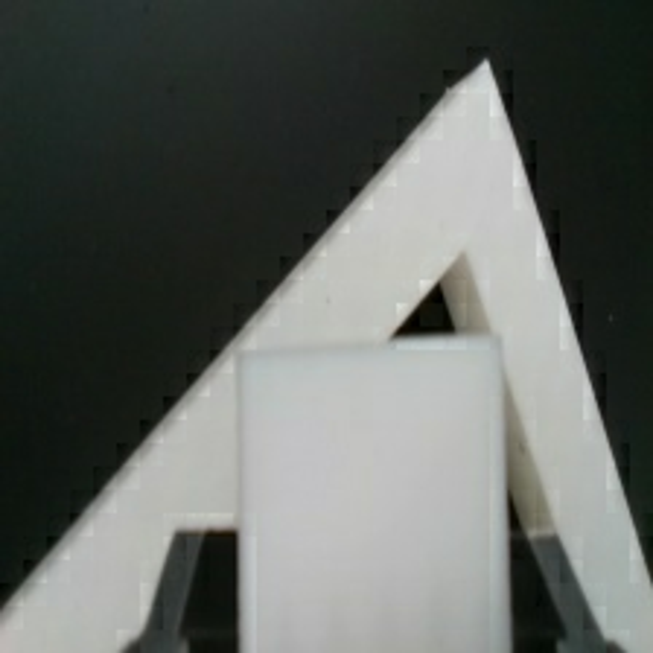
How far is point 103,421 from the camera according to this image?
0.141 meters

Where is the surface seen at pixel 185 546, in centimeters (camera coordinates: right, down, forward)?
(-2.5, 2.2, 8.0)

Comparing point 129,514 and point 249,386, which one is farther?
point 129,514

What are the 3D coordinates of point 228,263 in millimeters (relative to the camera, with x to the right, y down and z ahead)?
(-32, -10, 143)

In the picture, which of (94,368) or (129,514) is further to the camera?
(94,368)

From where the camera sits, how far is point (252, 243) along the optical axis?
14.4 cm

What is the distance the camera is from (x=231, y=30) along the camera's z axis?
0.139 metres

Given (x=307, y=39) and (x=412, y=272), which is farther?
(x=307, y=39)

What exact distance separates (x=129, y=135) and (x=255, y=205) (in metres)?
0.038

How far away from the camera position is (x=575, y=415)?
0.128 m

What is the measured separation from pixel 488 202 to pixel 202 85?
85 millimetres

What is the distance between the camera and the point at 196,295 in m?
0.143

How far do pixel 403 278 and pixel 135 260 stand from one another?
0.081 metres

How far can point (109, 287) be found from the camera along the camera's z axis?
0.139m

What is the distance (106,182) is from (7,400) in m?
0.047

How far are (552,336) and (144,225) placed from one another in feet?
0.391

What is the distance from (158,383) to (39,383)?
1.35 inches

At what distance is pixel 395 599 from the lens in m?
0.066

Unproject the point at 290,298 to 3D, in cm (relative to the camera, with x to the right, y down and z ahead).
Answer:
(-1.0, -0.3, 11.6)

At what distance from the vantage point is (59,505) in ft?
0.462

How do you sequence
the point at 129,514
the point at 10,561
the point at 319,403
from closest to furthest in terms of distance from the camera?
the point at 319,403, the point at 129,514, the point at 10,561

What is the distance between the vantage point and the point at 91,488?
142mm

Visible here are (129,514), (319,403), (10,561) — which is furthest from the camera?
(10,561)
